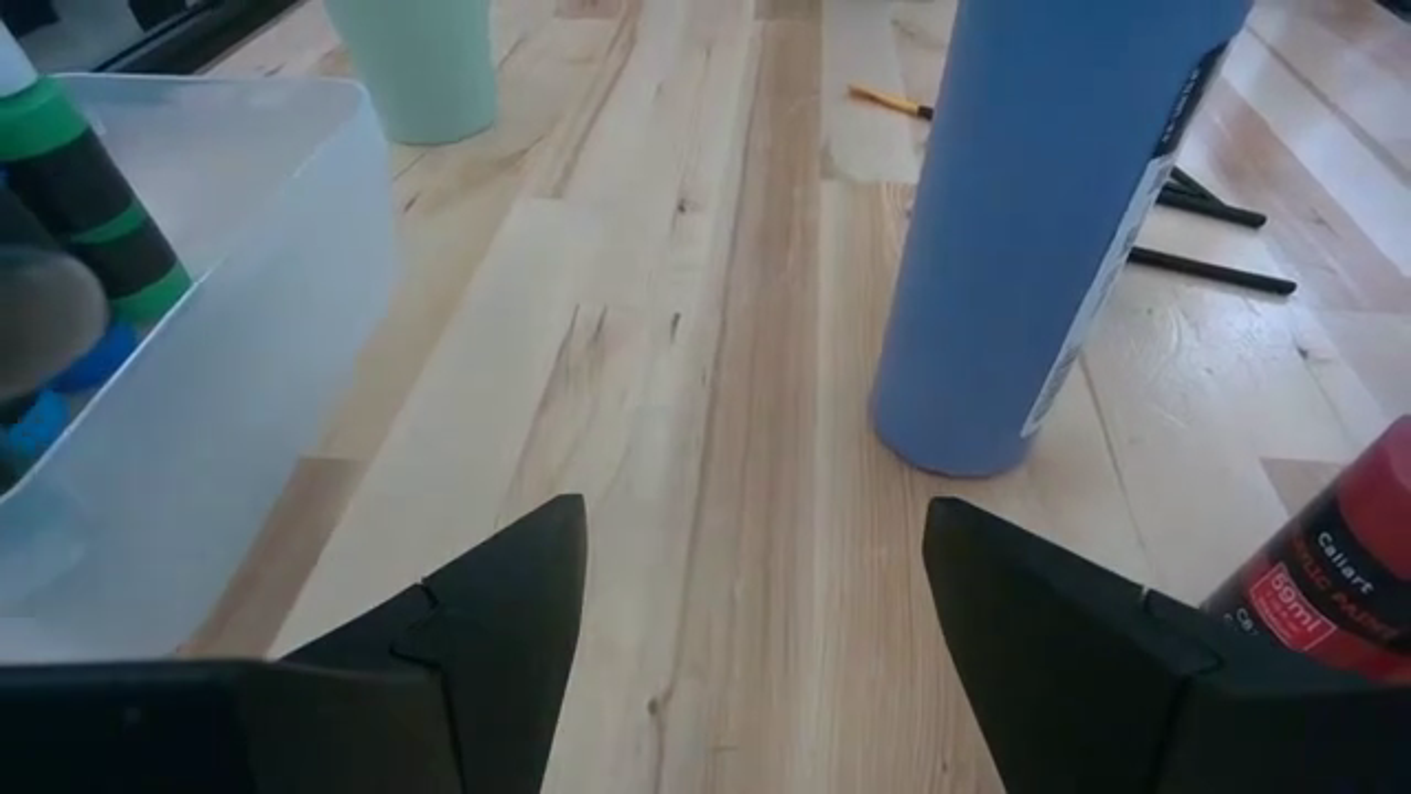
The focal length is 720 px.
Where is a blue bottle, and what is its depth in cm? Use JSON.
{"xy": [1059, 221], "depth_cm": 13.6}
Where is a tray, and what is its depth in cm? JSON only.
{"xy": [221, 376], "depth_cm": 16.9}
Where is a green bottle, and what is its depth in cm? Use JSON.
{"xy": [78, 188], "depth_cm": 22.0}
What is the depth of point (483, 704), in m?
0.066
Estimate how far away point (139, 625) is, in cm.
15.8
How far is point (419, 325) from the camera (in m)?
0.253
